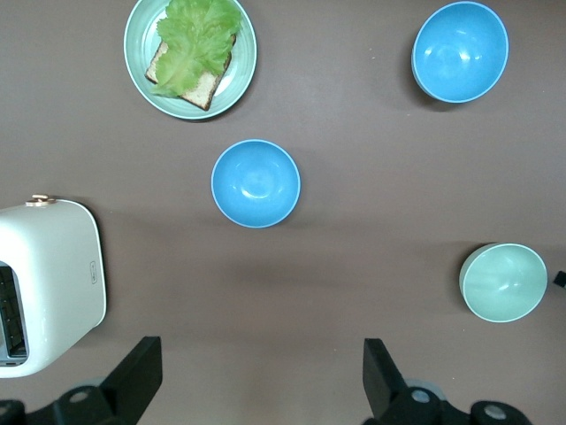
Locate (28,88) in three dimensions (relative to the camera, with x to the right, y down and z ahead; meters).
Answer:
(-0.414, -0.205, 0.548)

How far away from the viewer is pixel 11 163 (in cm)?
57.1

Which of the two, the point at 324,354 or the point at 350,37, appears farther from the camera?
the point at 324,354

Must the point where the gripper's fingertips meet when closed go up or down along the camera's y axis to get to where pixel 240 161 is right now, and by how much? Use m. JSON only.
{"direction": "up", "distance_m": 0.148}

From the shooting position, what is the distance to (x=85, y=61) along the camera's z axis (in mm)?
538

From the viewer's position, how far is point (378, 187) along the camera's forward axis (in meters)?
0.568

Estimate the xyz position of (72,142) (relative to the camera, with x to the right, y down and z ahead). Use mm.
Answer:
(-352, -121, 563)

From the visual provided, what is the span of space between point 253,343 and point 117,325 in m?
0.252

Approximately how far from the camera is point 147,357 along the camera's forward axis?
0.443ft

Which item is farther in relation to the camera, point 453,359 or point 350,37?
point 453,359

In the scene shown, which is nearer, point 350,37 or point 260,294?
point 350,37

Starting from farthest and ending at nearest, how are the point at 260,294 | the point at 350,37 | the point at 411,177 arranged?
the point at 260,294
the point at 411,177
the point at 350,37

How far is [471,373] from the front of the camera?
63.1 centimetres

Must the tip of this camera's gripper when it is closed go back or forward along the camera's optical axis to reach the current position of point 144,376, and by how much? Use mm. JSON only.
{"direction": "back", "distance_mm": 32}

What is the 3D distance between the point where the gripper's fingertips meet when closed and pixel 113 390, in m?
0.070

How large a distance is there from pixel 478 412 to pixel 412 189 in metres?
0.507

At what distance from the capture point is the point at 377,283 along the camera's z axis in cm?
60.0

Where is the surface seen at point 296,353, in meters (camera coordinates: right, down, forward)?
(0.020, 0.252, 0.628)

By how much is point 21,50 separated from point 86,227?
11.54 inches

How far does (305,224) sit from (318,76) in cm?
23.8

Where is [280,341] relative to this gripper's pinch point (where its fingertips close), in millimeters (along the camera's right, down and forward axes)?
(1, 165, 459)

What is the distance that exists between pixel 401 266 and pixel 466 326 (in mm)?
169

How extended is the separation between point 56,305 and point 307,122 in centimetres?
45.5

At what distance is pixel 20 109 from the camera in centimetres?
55.4

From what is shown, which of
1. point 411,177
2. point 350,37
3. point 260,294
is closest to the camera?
point 350,37

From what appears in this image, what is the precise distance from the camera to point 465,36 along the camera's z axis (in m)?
0.511

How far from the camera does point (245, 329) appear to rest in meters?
0.621
